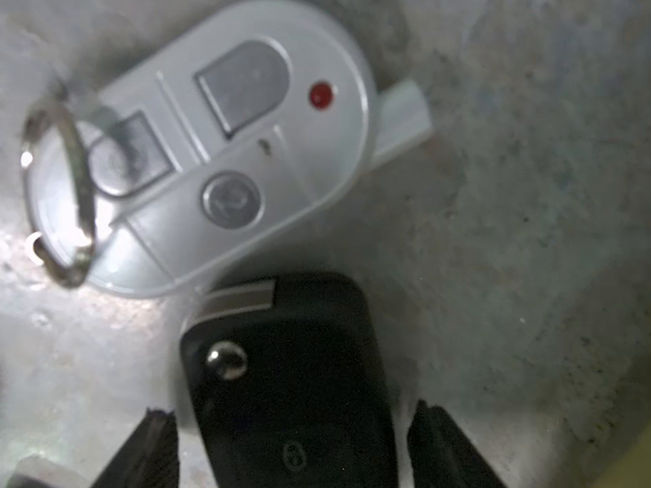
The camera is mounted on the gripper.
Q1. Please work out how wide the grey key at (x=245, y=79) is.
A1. 0.5 in

